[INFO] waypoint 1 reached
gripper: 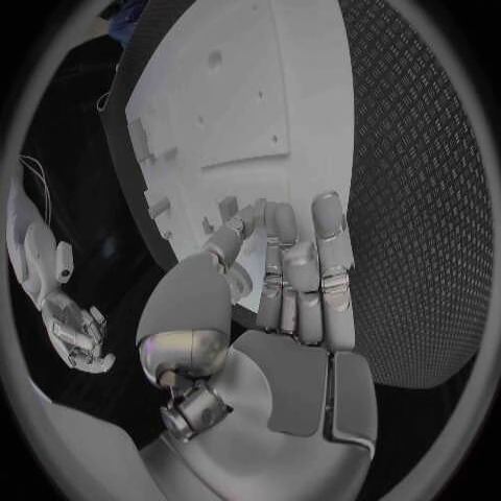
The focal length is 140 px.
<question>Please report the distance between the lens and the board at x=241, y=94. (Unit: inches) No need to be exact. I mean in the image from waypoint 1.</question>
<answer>3 inches</answer>
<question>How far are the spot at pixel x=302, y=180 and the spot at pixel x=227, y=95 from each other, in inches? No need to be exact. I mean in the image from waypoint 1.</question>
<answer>4 inches</answer>
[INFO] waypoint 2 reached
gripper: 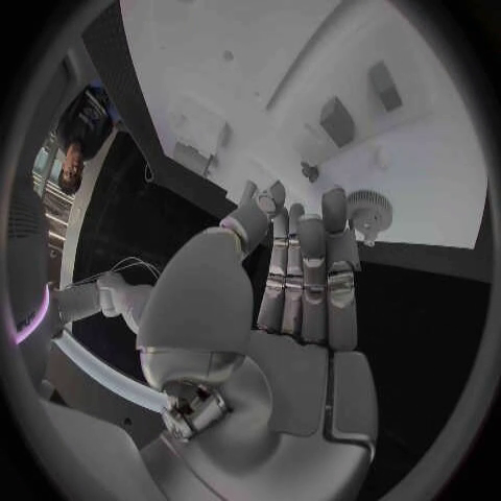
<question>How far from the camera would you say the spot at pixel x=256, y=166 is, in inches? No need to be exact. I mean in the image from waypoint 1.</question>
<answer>5 inches</answer>
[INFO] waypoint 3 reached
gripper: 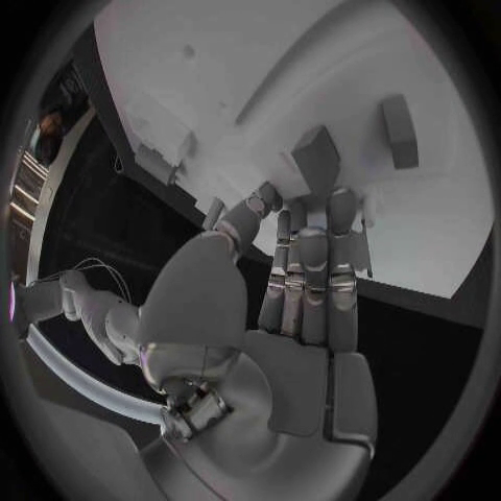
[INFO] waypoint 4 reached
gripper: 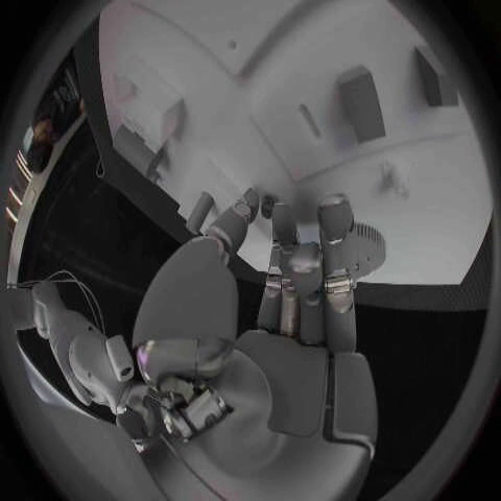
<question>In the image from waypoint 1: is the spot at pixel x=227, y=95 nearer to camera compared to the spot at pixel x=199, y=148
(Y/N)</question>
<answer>Y</answer>
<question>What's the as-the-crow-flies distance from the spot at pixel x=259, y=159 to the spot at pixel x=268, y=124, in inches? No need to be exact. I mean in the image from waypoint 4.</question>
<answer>1 inch</answer>
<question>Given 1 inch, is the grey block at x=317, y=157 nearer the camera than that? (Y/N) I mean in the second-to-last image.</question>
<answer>N</answer>
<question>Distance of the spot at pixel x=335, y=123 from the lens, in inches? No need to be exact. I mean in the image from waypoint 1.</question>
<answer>3 inches</answer>
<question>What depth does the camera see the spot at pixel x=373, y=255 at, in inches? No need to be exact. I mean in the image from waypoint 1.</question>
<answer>4 inches</answer>
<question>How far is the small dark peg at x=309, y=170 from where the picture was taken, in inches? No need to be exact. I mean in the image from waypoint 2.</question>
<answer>5 inches</answer>
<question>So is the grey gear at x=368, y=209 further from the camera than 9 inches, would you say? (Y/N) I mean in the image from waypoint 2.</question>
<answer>N</answer>
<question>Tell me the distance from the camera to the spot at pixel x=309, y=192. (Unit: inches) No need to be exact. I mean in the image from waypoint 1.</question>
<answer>4 inches</answer>
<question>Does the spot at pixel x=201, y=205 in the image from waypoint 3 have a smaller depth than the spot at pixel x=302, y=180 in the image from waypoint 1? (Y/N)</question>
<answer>N</answer>
